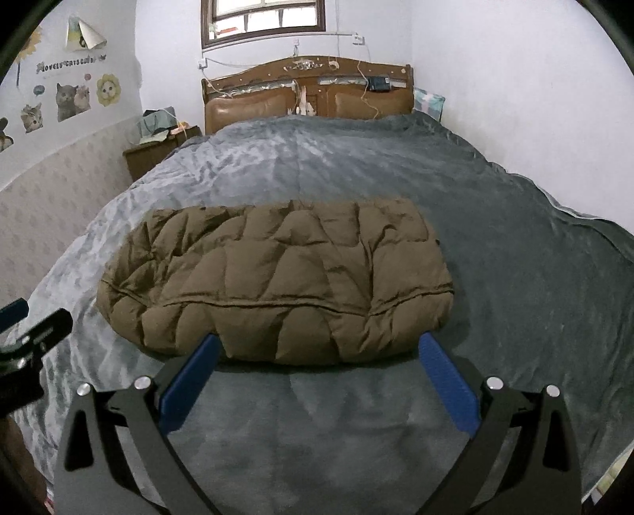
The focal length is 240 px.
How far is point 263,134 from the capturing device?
1.352 metres

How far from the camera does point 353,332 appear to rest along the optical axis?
0.250 meters

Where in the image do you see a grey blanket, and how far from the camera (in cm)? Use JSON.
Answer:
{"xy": [515, 258], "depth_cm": 42.0}

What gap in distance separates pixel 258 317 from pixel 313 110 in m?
1.901

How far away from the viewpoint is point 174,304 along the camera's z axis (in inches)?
10.16

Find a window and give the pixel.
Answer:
[263, 20]

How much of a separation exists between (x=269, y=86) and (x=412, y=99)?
46.50 inches

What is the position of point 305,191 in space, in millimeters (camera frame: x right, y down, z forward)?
(-35, -200, 683)

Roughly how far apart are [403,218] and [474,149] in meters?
1.148

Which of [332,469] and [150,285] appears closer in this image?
[332,469]

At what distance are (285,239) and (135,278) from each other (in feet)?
0.789

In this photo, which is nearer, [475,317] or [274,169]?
[475,317]

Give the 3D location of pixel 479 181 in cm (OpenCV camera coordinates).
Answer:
(60.6, -30.3, 73.9)

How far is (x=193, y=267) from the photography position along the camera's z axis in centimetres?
31.0

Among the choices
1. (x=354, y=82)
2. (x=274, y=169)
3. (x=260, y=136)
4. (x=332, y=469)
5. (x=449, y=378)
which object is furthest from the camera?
(x=354, y=82)

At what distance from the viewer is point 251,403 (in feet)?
0.801

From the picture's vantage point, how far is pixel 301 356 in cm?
25.3

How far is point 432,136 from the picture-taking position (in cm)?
124.5

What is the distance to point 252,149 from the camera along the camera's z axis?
1.116m
